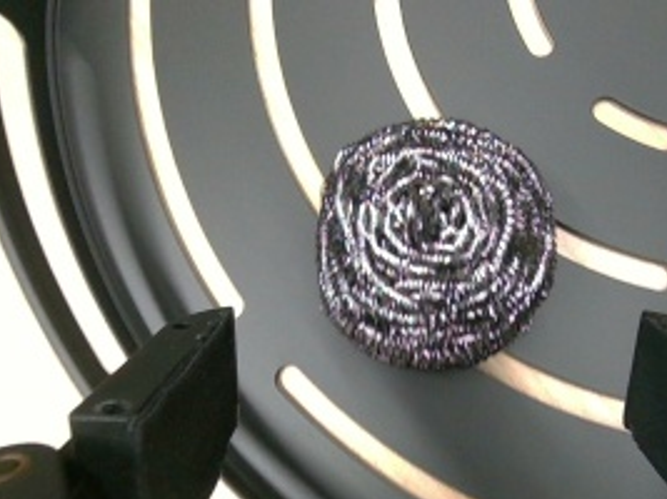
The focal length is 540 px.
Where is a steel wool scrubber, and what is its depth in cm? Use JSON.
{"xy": [438, 243], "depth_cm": 11.9}
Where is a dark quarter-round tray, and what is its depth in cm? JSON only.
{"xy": [653, 51], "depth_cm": 15.7}
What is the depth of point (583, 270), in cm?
15.3
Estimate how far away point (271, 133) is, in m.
0.17
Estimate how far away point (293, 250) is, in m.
0.16
